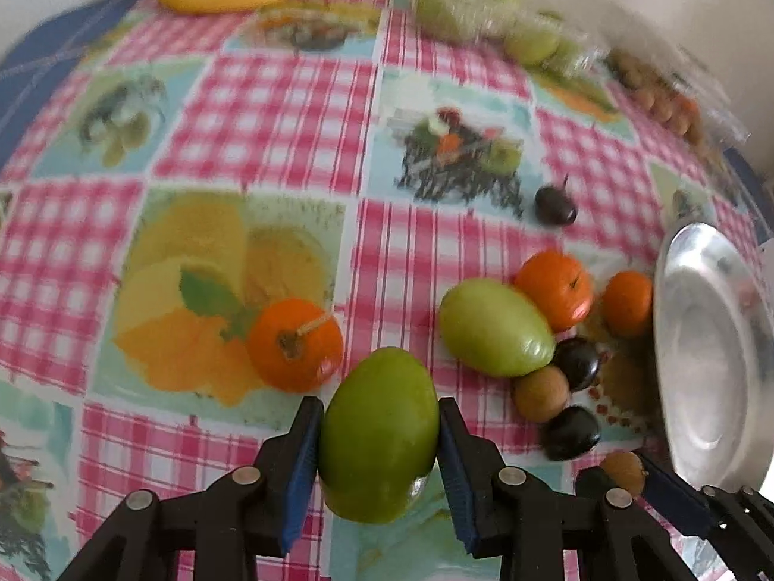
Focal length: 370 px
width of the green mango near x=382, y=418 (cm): 3.3
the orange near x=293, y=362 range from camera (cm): 12.9
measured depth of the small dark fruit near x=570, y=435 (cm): 14.3
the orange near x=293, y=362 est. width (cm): 3.5
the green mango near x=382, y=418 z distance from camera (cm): 9.6
